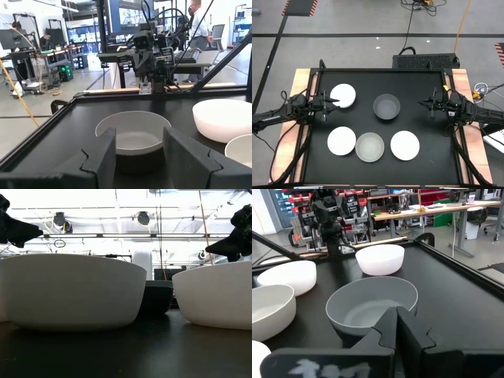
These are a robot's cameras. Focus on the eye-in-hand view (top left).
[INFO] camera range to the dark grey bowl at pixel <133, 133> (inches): 18.2
